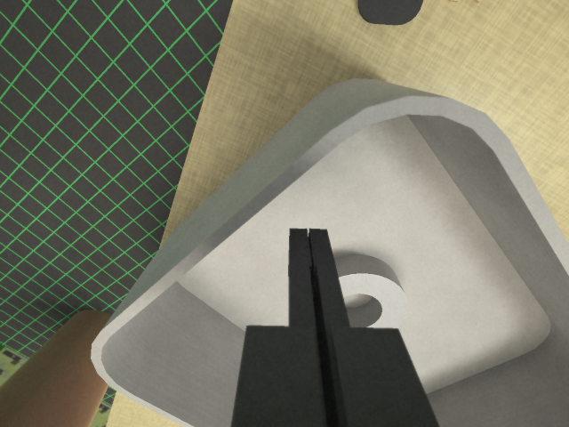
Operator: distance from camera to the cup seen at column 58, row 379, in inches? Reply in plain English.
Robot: About 6.9 inches.
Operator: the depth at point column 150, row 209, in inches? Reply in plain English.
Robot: Roughly 7.1 inches.
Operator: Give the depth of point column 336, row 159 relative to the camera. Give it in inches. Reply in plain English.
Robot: I'd say 6.2 inches.
